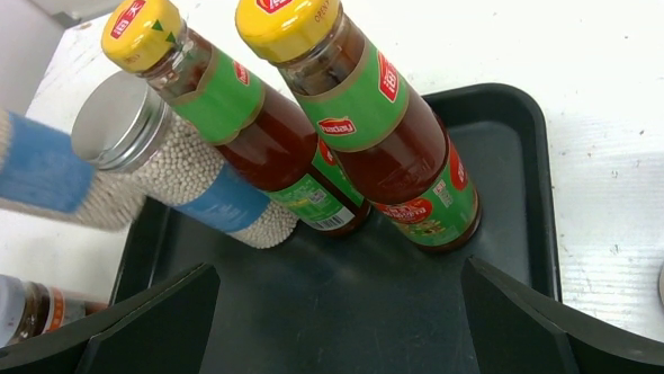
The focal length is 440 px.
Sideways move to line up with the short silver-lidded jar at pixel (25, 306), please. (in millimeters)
Approximately 231 millimeters left.

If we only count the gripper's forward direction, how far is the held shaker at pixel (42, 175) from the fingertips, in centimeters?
I'd say 10.5 centimeters.

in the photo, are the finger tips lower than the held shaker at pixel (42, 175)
Yes.

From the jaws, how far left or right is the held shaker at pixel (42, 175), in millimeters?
I'd say 179 millimeters left.

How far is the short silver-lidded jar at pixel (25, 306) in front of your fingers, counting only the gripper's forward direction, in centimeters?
Around 7.3 centimeters to go.

